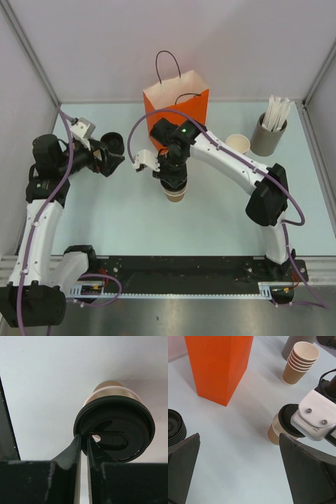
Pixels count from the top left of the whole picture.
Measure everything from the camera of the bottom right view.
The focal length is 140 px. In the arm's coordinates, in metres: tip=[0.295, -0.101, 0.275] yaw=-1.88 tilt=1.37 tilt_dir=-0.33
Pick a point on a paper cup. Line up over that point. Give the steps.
Paper cup: pixel (274, 435)
Spot straight below the gripper: (230, 471)
Error right in the picture ≈ 0.117 m
Error up in the picture ≈ 0.086 m
Picture right, in the arm's axes = (cos(yaw), sin(yaw)) = (cos(-1.88), sin(-1.88)) = (-0.304, -0.953)
Picture up, in the arm's axes = (-sin(yaw), cos(yaw)) = (0.953, -0.304)
Move = error right · picture right + error up · picture up = 0.117 · (-0.304, -0.953) + 0.086 · (0.953, -0.304) = (0.046, -0.138) m
New position = tip + move = (0.295, -0.101) + (0.046, -0.138) = (0.341, -0.239) m
Distance to move = √(0.046² + (-0.138)²) = 0.145 m
Lined up before the move (within 0.02 m)? 0.145 ≥ 0.02, so no
